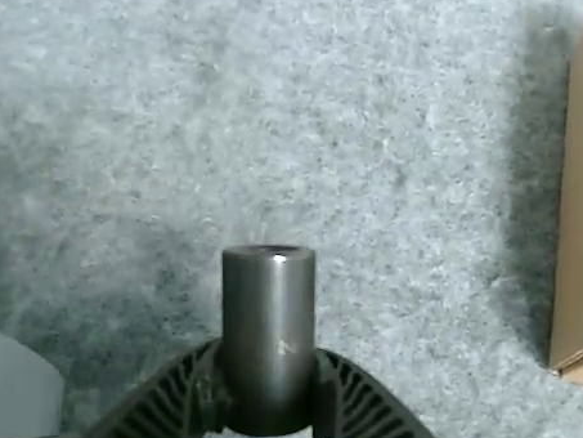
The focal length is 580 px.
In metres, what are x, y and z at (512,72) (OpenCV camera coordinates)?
(0.094, -0.062, 0.250)

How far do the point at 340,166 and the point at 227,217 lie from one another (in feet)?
0.154

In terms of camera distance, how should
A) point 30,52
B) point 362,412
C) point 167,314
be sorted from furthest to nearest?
point 30,52, point 167,314, point 362,412

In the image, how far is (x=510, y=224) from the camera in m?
0.210

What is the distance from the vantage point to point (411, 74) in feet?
0.798

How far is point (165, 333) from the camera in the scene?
0.574 feet

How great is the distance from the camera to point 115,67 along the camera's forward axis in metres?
0.226

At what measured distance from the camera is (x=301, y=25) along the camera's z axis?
250 mm

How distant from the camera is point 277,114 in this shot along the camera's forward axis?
224mm

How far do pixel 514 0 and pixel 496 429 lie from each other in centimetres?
19.9

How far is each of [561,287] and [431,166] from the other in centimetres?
6.3

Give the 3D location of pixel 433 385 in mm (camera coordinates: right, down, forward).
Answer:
(44, 51, 176)

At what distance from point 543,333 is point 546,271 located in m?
0.023

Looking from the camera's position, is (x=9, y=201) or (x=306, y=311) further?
(x=9, y=201)

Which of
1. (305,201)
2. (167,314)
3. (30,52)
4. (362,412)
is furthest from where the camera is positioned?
(30,52)

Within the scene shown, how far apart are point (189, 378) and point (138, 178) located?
106mm

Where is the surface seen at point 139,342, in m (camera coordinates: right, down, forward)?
(-0.045, 0.037, 0.173)

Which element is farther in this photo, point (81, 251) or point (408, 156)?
point (408, 156)

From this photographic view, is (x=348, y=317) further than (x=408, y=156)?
No

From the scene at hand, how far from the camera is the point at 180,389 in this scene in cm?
10.7

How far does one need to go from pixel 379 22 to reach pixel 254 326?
0.602 ft

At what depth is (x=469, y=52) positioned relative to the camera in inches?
9.99

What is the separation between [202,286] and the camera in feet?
0.603
